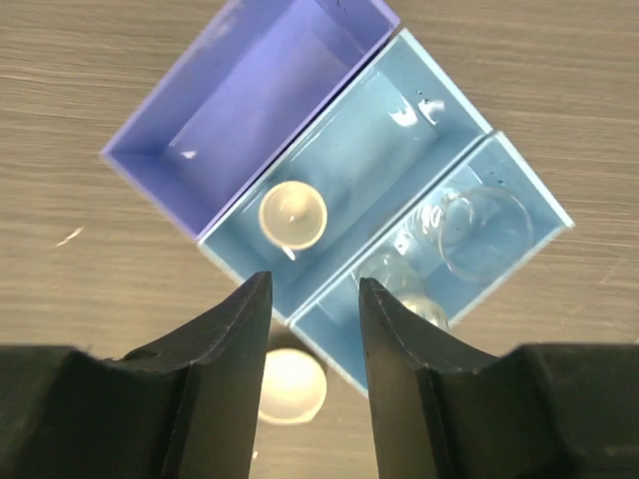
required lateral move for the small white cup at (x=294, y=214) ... Left
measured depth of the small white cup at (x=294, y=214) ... 26.4cm
